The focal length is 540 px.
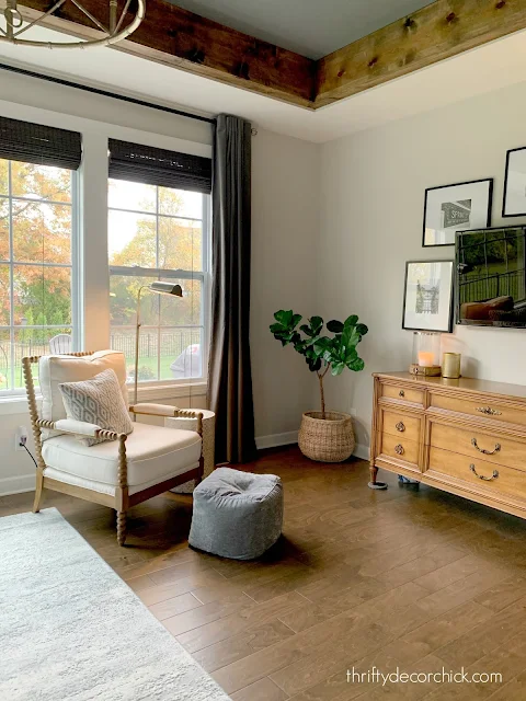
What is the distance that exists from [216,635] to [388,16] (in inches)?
137

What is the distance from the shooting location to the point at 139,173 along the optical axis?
384cm

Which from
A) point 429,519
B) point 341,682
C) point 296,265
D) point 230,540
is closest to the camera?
point 341,682

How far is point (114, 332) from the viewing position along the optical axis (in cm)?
388

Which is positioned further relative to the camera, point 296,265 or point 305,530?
point 296,265

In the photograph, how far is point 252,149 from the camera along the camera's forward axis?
4.39 meters

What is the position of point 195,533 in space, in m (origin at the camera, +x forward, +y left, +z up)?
(2.75, 0.34, -0.94)

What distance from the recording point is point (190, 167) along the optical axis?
160 inches

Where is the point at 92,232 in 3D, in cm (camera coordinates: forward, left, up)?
(365, 115, 80)

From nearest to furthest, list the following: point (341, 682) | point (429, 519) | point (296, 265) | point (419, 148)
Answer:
point (341, 682)
point (429, 519)
point (419, 148)
point (296, 265)

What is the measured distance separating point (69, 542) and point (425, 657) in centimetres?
180

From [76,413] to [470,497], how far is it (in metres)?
2.29

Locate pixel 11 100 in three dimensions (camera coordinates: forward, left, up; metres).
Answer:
(3.30, 1.54, 1.54)

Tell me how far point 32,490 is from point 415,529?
7.96 feet

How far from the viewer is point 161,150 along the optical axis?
392cm

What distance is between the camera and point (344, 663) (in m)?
1.92

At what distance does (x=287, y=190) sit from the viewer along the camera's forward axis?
15.3 feet

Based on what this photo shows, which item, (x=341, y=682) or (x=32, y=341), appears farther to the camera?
(x=32, y=341)

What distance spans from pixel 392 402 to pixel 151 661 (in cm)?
226

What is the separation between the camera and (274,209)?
459 cm

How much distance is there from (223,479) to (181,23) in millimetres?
2631

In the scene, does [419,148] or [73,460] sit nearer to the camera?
[73,460]

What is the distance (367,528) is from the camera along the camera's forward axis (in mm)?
3074
